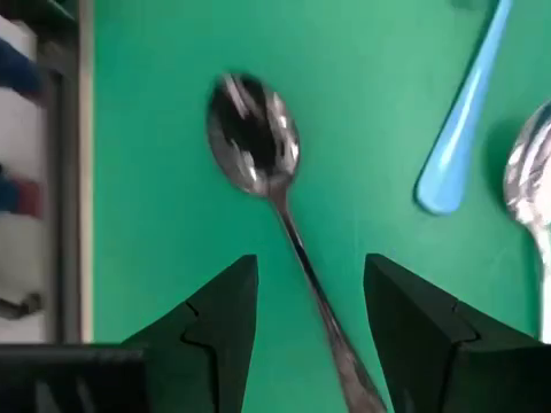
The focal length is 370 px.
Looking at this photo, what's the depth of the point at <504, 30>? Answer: 6.7 in
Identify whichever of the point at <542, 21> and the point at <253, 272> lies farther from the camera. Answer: The point at <542, 21>
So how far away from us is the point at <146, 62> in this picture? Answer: 7.1 in
